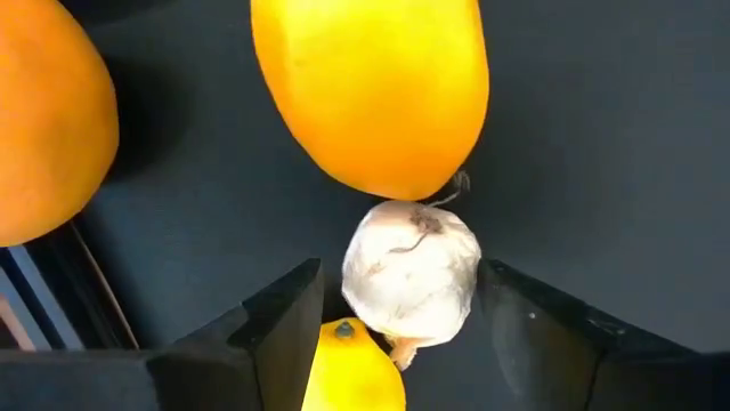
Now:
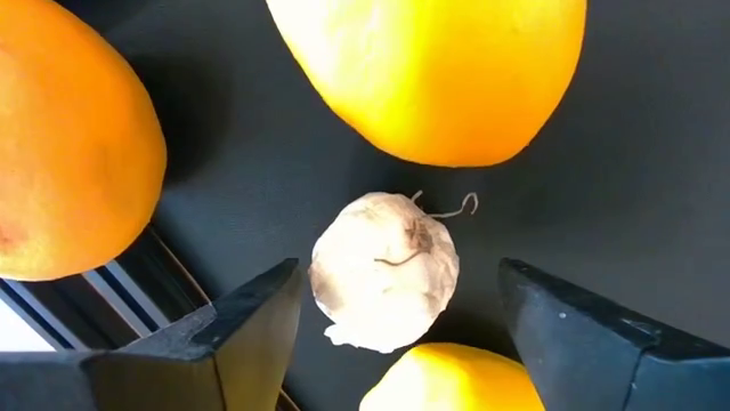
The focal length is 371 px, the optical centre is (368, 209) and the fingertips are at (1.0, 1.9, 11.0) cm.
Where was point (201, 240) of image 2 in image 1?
[127, 241]
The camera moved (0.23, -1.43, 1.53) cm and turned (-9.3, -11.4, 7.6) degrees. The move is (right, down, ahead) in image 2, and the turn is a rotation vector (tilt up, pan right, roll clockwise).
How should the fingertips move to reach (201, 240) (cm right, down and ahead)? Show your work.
Same point in image 1: (127, 241)
Lens distortion: small
Corrected for the turn = (127, 241) rotated by (9.3, 11.4, -7.6) degrees = (224, 204)
Shift in y = 204 - 240 = -36 px
Pixels from centre = 204 - 209 = -5 px
Depth = (focal length * move down - pixels from centre * move ahead) / shift = (371 * (-1.43) - (-5) * 1.53) / (-36) = (-530.53 - (-7.65)) / (-36) = -522.88 / (-36) = 14.5 cm
Right of the camera = (x - centre x) * depth / focal length = (201 - 368) * 14.5 / 371 = -6.5 cm
Down from the camera = (y - centre y) * depth / focal length = (240 - 209) * 14.5 / 371 = 1.2 cm
Offset = (right, down, depth) - fingertips = (-6.5, 1.2, 14.5) - (1.0, 1.9, 11.0) = (-7.5, -0.7, 3.5) cm
Would the fingertips close on that exact spot? no
